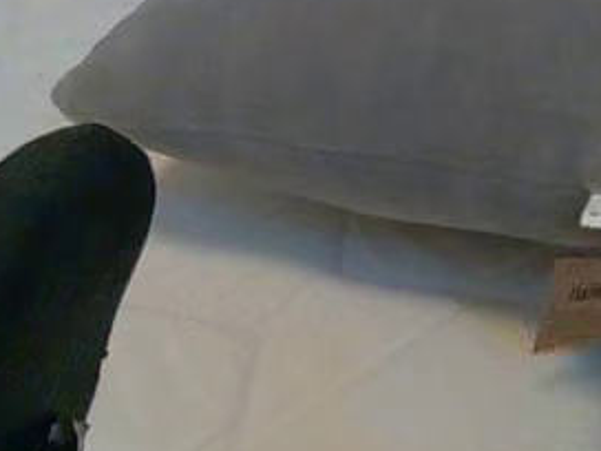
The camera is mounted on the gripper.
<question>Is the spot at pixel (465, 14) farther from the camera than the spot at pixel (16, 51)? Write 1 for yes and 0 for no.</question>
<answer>0</answer>
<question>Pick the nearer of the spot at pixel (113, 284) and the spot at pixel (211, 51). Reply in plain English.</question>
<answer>Checking the spot at pixel (113, 284) against the spot at pixel (211, 51), the one with less depth is the spot at pixel (113, 284).</answer>
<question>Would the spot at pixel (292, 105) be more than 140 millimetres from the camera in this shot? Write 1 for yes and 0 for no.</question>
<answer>1</answer>
